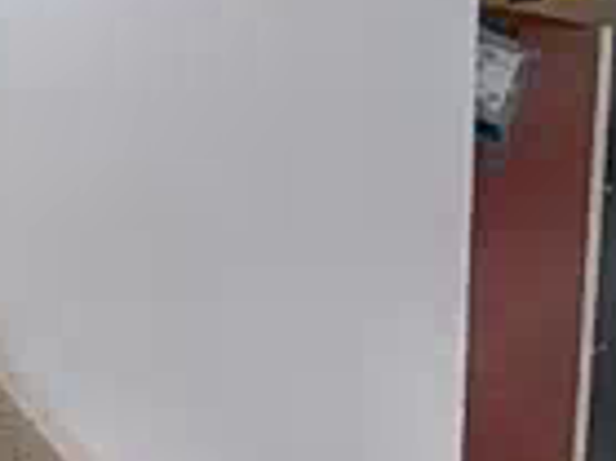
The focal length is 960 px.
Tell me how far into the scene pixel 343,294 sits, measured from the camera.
18.5 inches
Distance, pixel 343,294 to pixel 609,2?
80.5 inches
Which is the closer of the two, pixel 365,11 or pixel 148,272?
pixel 148,272
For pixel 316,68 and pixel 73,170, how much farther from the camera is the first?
4.3 inches
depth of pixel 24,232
12.5 inches
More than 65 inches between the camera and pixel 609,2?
yes
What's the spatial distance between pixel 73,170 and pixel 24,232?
1.2 inches
